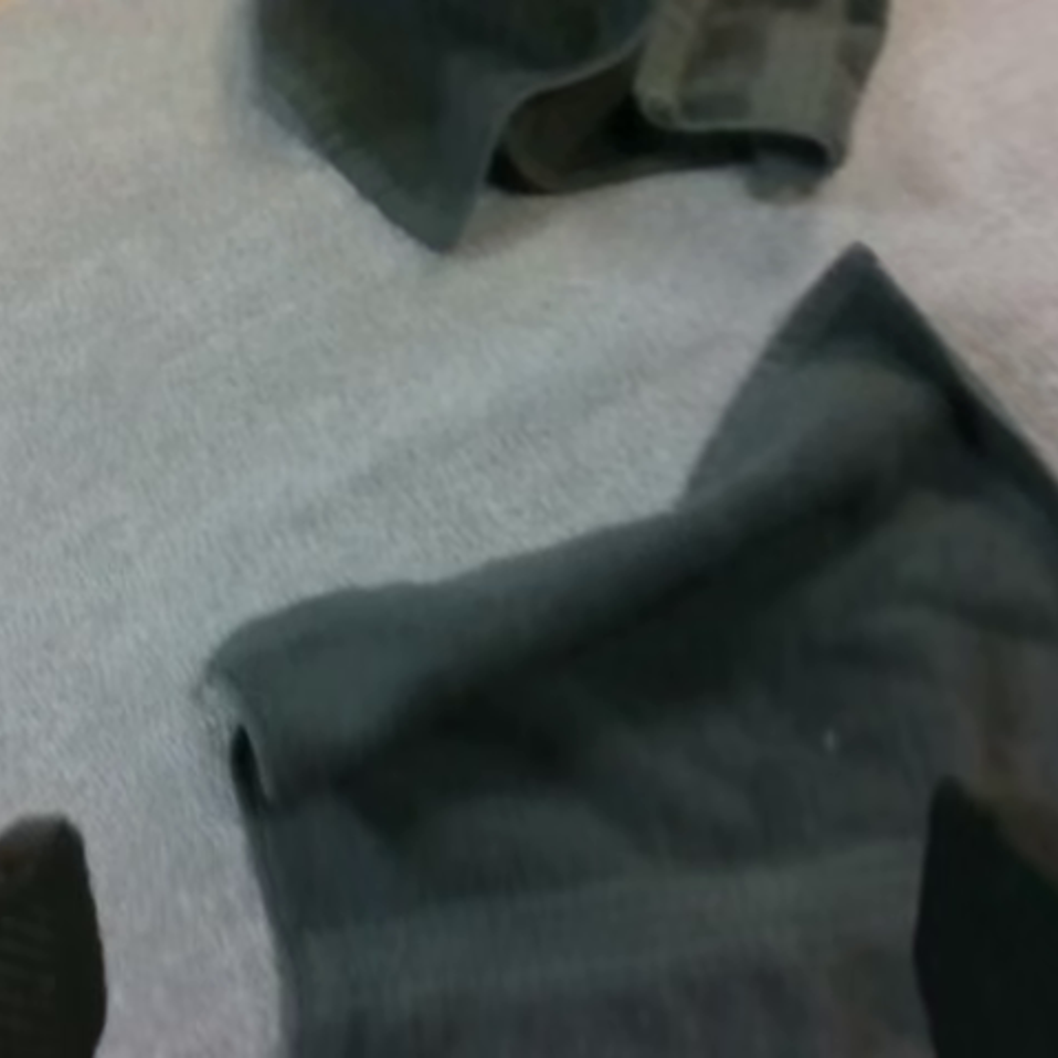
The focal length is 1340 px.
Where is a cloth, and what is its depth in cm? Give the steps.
Location: (593, 91)
Endpoints: (297, 123), (849, 123)
Span in pixels = 849 - 297 = 552 px
Physical span: about 20.7 cm
Distance from the camera = focal length * physical span / span in pixels = 1340 * 20.7 / 552 = 50.2 cm
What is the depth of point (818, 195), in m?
0.482
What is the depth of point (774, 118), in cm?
49.1
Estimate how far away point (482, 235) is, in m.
0.487
